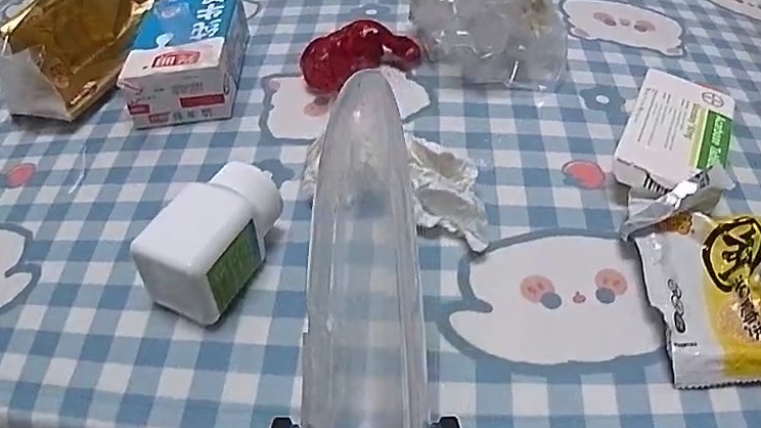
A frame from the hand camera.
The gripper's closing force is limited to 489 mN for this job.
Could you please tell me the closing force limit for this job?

489 mN

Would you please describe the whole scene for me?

A translucent gripper reaches over a table covered with a checked cloth printed with cartoon faces. Around it lie a bottle, a drink carton, a small medicine box and several wrappers or bags. A crumpled piece of tissue-like material sits partly behind the gripper.

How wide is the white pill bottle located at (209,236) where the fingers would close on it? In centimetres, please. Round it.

5

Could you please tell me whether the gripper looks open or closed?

It looks closed.

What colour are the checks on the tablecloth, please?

The checks are blue and white.

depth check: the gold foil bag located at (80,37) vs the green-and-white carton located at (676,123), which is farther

gold foil bag

